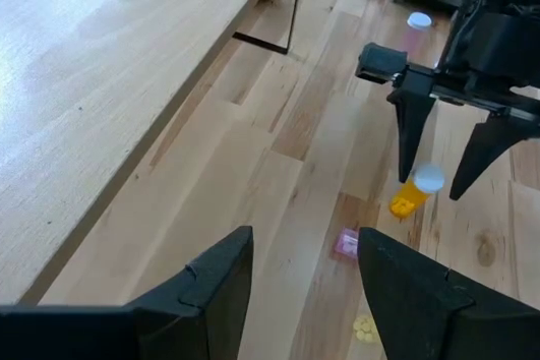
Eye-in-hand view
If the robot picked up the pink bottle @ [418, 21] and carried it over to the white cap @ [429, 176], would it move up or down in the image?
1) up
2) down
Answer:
2)
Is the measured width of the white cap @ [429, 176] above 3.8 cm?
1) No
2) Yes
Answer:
1)
